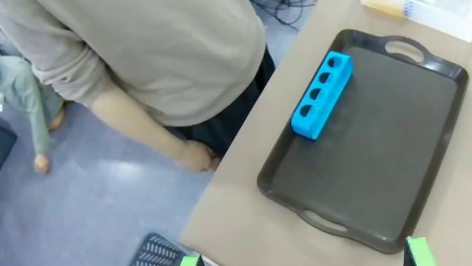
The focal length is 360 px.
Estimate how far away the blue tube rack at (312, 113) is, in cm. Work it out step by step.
True span ≈ 17.6 cm
Opposite edges: (300, 135), (343, 54)
Span in the image = √((343 - 300)² + (135 - 54)²) = 92 px
Depth = focal length × true span / span in the image = 360 × 17.6 / 92 = 68.9 cm
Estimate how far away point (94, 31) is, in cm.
49.0
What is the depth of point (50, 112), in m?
2.030
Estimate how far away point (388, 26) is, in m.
0.729
